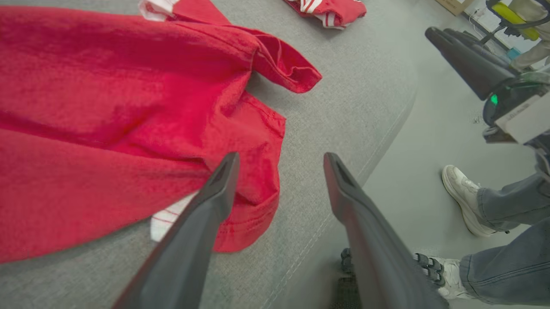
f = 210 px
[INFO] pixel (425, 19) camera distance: 81.4 in
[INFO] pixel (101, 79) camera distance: 5.1 in
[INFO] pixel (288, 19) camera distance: 10.9 in
